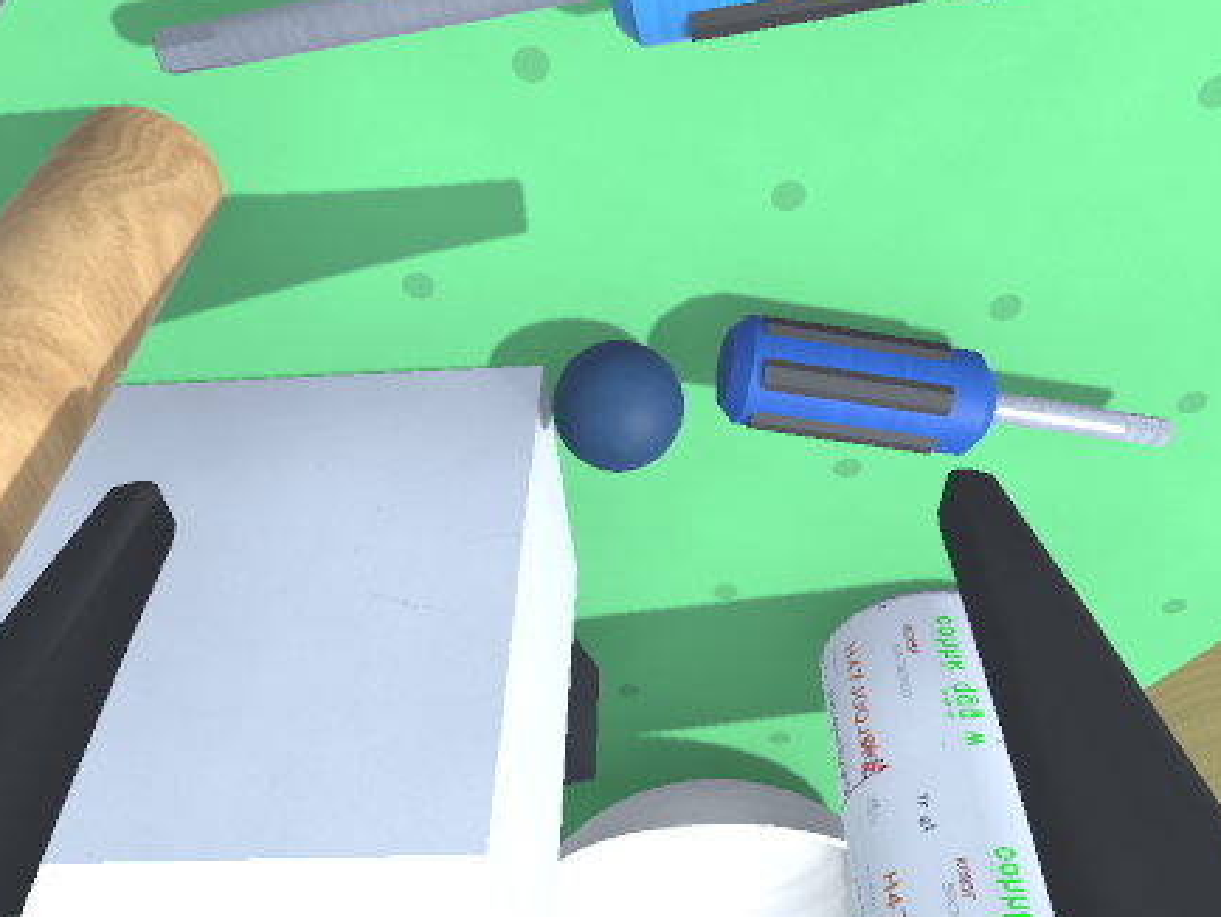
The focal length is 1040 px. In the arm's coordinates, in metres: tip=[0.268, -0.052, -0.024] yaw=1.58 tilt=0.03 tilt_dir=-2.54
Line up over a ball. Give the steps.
Ball: at (617, 406)
Going straight down, the gripper lands at: (581, 179)
Offset right in the image ≈ 0.006 m
Offset up in the image ≈ -0.033 m
Image right, in the arm's axes = (cos(yaw), sin(yaw)) = (cos(1.58), sin(1.58)) = (-0.009, 1.000)
Image up, in the arm's axes = (-sin(yaw), cos(yaw)) = (-1.000, -0.009)
Move = offset right * image right + offset up * image up = 0.006 * (-0.009, 1.000) + (-0.033) * (-1.000, -0.009) = (0.033, 0.006) m
New position = tip + move = (0.268, -0.052) + (0.033, 0.006) = (0.301, -0.046) m
Length of the move = sqrt(0.033^2 + 0.006^2) = 0.034 m
Lined up to begin with (within 0.02 m)? 0.034 >= 0.02, so no
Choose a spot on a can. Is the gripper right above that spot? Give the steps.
Can: at (941, 848)
Going straight down, the gripper lands at: (581, 179)
Offset right in the image ≈ 0.068 m
Offset up in the image ≈ -0.112 m
Image right, in the arm's axes = (cos(yaw), sin(yaw)) = (cos(1.58), sin(1.58)) = (-0.009, 1.000)
Image up, in the arm's axes = (-sin(yaw), cos(yaw)) = (-1.000, -0.009)
Move = offset right * image right + offset up * image up = 0.068 * (-0.009, 1.000) + (-0.112) * (-1.000, -0.009) = (0.111, 0.069) m
New position = tip + move = (0.268, -0.052) + (0.111, 0.069) = (0.379, 0.017) m
Length of the move = sqrt(0.111^2 + 0.069^2) = 0.131 m
Lined up (within 0.02 m)? 0.131 >= 0.02, so no
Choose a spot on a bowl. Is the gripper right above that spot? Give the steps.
Bowl: at (707, 887)
Going straight down, the gripper lands at: (581, 179)
Offset right in the image ≈ 0.031 m
Offset up in the image ≈ -0.266 m
Image right, in the arm's axes = (cos(yaw), sin(yaw)) = (cos(1.58), sin(1.58)) = (-0.009, 1.000)
Image up, in the arm's axes = (-sin(yaw), cos(yaw)) = (-1.000, -0.009)
Move = offset right * image right + offset up * image up = 0.031 * (-0.009, 1.000) + (-0.266) * (-1.000, -0.009) = (0.266, 0.033) m
New position = tip + move = (0.268, -0.052) + (0.266, 0.033) = (0.534, -0.019) m
Length of the move = sqrt(0.266^2 + 0.033^2) = 0.268 m
Lined up (within 0.02 m)? 0.268 >= 0.02, so no
